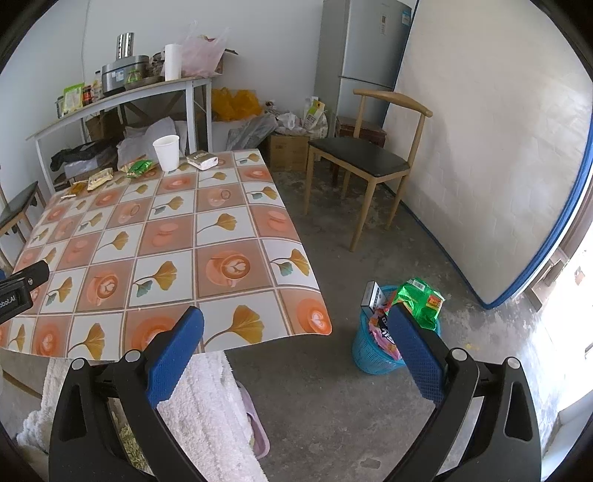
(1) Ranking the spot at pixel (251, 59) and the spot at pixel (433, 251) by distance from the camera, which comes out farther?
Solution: the spot at pixel (251, 59)
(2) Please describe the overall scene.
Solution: A table with a checkered cover of coffee cup and leaf designs stands on the left, holding a white cup and a few packets near its far end. Behind it are a cluttered side table and a grey refrigerator, while a wooden chair with a dark seat stands near the wall. A blue basket filled with packaging sits on the concrete floor, and two dark gripper fingers with blue pads appear in the foreground.
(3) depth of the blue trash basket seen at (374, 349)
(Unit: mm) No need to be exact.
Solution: 496 mm
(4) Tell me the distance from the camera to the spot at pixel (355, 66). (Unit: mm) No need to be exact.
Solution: 1300 mm
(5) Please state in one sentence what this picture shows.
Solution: The picture shows a room with a concrete floor, seen from between two gripper fingers with blue pads, containing a table with a patterned cover, a wooden chair and a filled blue basket.
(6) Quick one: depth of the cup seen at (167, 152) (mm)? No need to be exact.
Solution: 484 mm
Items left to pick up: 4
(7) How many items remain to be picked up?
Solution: There are 4 items left to pick up.
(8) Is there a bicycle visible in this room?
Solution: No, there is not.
